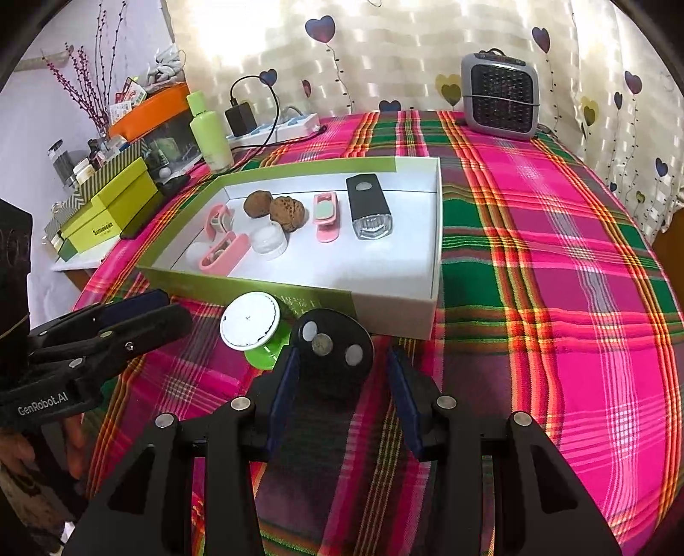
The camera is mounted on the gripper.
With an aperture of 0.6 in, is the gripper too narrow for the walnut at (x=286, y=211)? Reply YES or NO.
YES

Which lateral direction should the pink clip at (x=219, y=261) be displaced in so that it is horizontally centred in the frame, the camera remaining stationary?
right

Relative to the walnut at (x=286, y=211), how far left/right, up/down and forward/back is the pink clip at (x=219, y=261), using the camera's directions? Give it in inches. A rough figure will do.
left: 2 in / down: 2 in / back: 1 in

